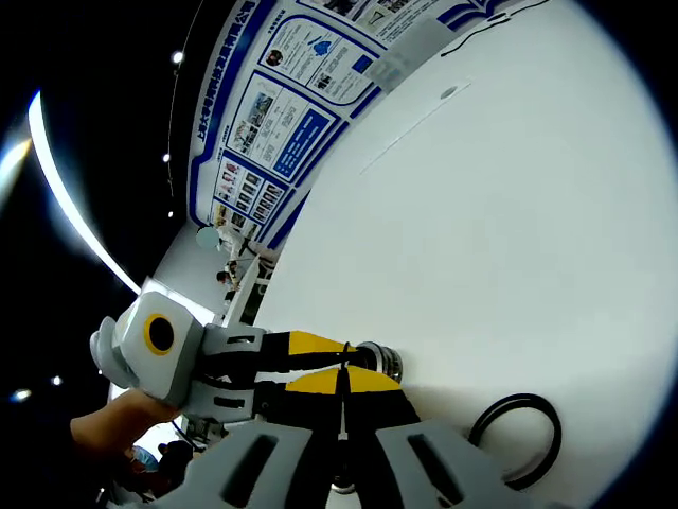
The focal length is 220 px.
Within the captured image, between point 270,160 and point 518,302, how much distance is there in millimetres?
2893

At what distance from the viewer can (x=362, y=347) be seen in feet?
0.477

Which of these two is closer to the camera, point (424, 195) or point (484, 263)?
point (484, 263)

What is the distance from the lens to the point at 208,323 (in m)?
0.166

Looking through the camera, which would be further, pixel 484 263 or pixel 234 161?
pixel 234 161

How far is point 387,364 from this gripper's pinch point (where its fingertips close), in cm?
2.3

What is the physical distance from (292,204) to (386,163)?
293.2 cm

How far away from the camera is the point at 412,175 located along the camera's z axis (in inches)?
9.72

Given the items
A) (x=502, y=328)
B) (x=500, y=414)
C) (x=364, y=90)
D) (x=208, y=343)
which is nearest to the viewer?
(x=500, y=414)

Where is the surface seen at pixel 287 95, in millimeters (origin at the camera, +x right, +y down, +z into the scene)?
(-555, -1660, 1734)

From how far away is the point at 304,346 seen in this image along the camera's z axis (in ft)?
0.472

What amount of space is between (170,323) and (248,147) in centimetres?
285.3

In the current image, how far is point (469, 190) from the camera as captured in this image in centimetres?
15.4

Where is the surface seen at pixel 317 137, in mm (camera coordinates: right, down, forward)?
(-280, -1344, 2132)

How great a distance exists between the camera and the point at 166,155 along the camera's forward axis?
1978mm

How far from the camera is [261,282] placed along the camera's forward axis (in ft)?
6.562

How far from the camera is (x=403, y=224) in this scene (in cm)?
21.7

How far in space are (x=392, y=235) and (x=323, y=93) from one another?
216.4cm

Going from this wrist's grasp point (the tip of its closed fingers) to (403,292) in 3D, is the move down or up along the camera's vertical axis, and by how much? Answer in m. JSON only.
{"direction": "up", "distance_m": 0.039}

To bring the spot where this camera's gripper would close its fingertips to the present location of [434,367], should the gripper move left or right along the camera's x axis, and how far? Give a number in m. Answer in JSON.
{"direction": "right", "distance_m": 0.049}

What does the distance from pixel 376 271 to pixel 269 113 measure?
2.477 metres

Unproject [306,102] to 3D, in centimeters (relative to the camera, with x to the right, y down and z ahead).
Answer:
(-36.2, -158.1, 178.3)

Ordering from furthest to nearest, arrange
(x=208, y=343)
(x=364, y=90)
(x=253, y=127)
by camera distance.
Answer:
(x=253, y=127)
(x=364, y=90)
(x=208, y=343)

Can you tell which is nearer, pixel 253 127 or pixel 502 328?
pixel 502 328

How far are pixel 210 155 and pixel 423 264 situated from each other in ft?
10.962

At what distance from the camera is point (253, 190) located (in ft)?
9.667

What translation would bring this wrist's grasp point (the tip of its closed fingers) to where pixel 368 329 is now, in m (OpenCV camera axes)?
(0.017, -0.005, 0.058)
